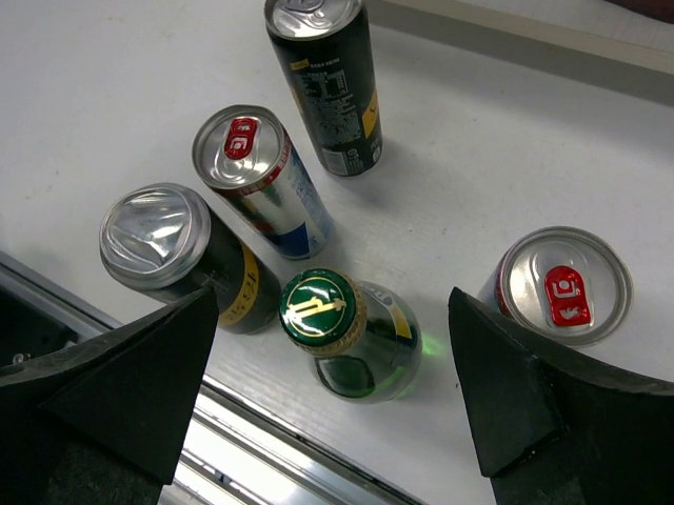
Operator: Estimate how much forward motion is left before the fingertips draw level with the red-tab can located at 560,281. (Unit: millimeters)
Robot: Looks like 18 mm.
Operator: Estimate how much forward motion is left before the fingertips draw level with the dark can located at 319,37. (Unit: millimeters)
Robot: Looks like 141 mm.
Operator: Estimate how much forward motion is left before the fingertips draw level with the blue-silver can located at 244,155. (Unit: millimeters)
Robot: Looks like 93 mm.
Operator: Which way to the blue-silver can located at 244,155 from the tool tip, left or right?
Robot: My answer: left.
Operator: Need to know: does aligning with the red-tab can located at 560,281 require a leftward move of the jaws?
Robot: No.
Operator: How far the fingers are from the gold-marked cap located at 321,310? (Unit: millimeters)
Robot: 23 mm away.
